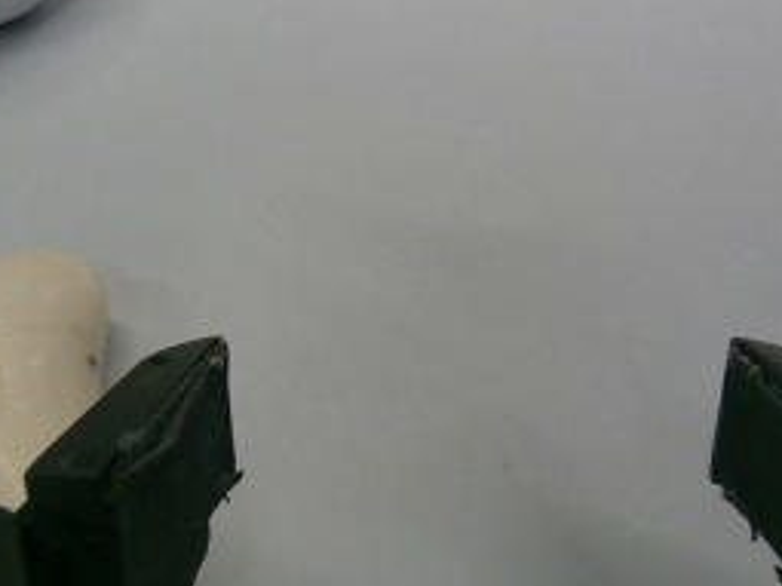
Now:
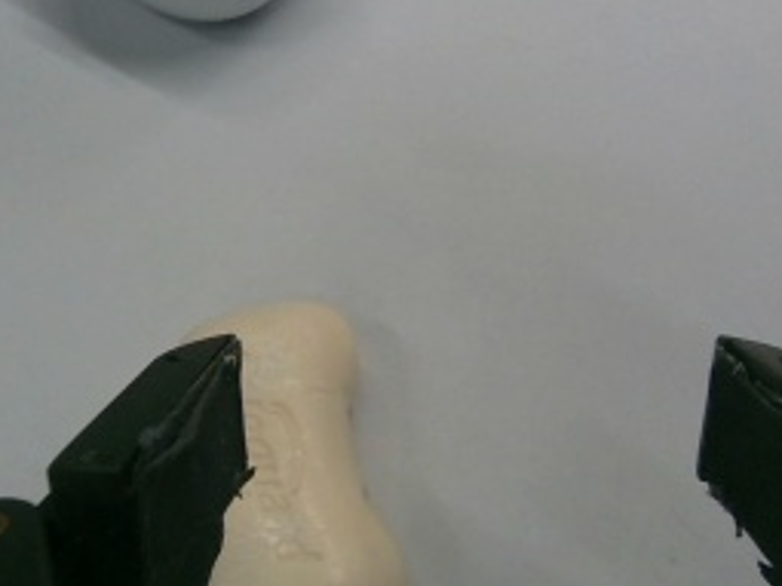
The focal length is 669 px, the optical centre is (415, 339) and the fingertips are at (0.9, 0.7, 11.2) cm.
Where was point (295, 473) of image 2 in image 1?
out of view
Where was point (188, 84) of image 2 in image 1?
out of view
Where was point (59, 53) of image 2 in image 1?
out of view
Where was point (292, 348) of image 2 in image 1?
[1, 289]
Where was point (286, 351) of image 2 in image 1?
out of view
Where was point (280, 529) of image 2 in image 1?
out of view
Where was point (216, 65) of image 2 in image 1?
out of view
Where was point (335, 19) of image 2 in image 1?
[116, 16]
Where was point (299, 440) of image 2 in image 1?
out of view
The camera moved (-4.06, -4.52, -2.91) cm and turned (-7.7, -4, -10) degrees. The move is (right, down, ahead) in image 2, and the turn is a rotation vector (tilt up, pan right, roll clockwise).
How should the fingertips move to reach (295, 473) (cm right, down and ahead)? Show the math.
Match in image 1: out of view, so can't triangulate
Depth by eye ≈ 15.3 cm
Right of the camera = (x − centre x) × depth / focal length = (295 − 415) × 15.3 / 669 = -2.7 cm
Down from the camera = (y − centre y) × depth / focal length = (473 − 339) × 15.3 / 669 = 3.1 cm
From the fingertips = (right, down, depth) − fingertips = (-2.7, 3.1, 15.3) − (0.9, 0.7, 11.2) = (-3.6, 2.4, 4.1) cm
Between the fingers? no
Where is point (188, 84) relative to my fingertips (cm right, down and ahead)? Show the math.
Match in image 1: out of view, so can't triangulate
Depth by eye ≈ 25.8 cm
Right of the camera = (x − centre x) × depth / focal length = (188 − 415) × 25.8 / 669 = -8.8 cm
Down from the camera = (y − centre y) × depth / focal length = (84 − 339) × 25.8 / 669 = -9.8 cm
From the fingertips = (right, down, depth) − fingertips = (-8.8, -9.8, 25.8) − (0.9, 0.7, 11.2) = (-9.7, -10.5, 14.6) cm
Between the fingers? no
